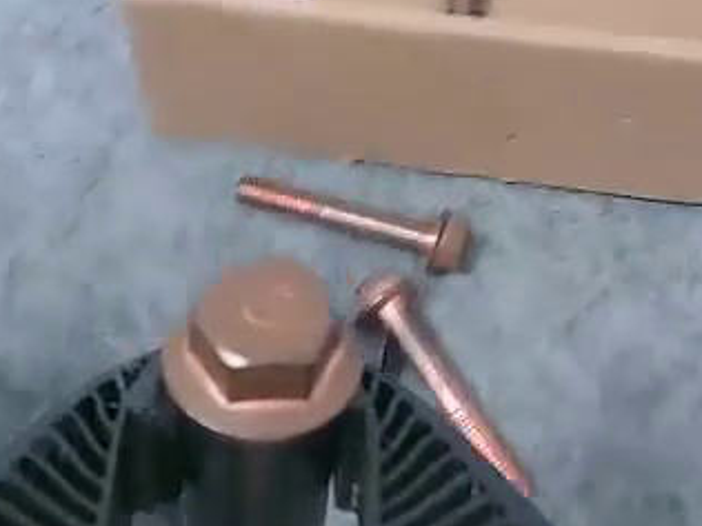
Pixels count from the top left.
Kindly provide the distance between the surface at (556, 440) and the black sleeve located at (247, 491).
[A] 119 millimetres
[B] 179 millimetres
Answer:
[B] 179 millimetres
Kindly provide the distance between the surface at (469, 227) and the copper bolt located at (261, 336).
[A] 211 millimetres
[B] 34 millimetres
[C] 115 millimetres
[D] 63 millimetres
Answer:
[A] 211 millimetres
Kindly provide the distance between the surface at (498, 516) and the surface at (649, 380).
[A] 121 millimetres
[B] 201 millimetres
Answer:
[B] 201 millimetres
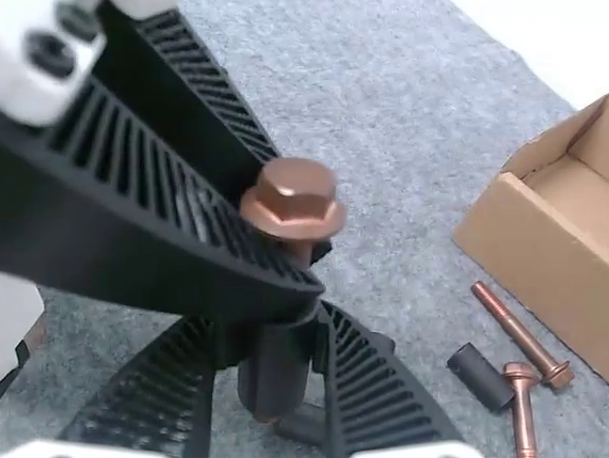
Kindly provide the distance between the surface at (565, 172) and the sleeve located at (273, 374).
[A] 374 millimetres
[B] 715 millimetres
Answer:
[A] 374 millimetres
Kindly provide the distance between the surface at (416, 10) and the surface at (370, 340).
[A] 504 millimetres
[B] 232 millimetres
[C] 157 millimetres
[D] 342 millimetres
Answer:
[A] 504 millimetres
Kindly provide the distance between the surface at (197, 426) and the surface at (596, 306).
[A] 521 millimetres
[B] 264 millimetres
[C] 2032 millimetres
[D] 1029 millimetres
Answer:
[B] 264 millimetres
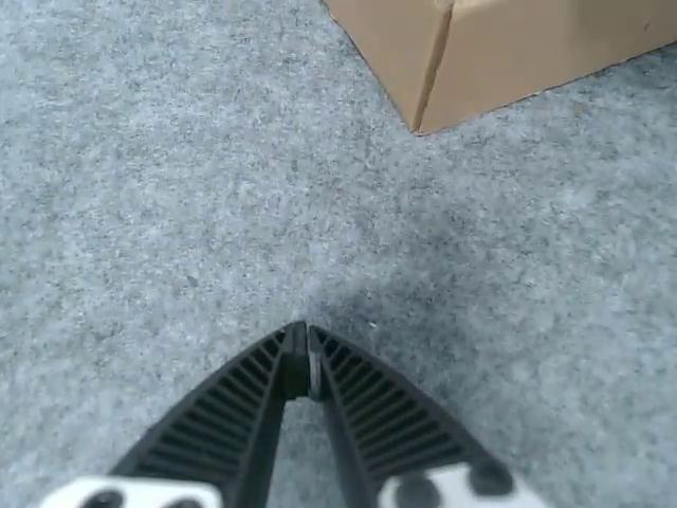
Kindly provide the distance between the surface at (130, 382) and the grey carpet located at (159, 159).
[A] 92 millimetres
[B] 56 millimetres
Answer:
[A] 92 millimetres
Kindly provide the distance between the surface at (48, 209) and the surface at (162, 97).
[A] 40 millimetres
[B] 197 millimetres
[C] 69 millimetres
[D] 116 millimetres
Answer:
[C] 69 millimetres
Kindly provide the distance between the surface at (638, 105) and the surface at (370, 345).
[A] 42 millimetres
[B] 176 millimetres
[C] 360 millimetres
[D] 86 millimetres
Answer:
[B] 176 millimetres
